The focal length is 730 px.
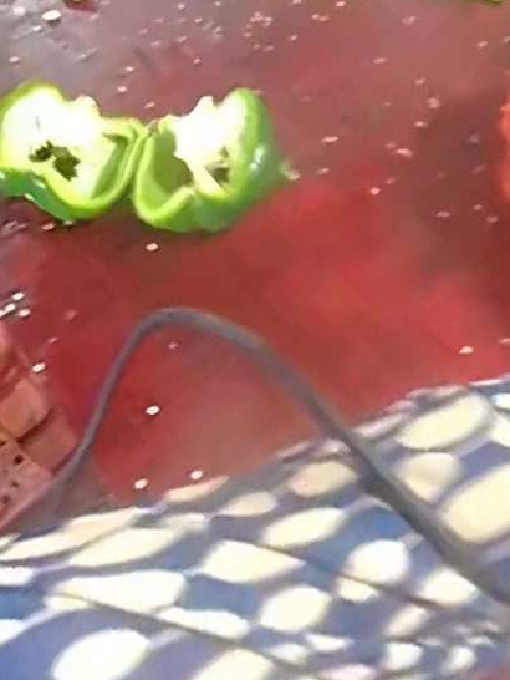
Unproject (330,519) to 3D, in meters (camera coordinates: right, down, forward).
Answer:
(0.017, 0.038, 0.168)

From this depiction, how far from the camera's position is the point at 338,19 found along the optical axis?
588 millimetres

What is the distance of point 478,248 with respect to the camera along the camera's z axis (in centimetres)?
44.0

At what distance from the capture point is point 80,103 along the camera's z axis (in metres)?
0.478

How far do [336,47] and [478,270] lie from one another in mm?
247

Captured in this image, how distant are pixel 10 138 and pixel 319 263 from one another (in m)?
0.204

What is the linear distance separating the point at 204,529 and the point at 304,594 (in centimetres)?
2.4

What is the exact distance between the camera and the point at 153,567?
0.508 ft

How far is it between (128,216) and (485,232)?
0.750 ft

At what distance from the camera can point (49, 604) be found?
5.78 inches

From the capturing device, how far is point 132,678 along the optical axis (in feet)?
0.467

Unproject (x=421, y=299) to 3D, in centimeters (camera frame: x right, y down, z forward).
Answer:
(10.0, -2.6, 43.2)

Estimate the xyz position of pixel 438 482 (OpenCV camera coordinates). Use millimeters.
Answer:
(44, 33, 178)

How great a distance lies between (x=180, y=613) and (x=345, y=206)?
357mm

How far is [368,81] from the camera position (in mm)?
536

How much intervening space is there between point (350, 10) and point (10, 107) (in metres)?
0.297

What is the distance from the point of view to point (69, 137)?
472mm

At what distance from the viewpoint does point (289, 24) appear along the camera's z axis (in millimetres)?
585
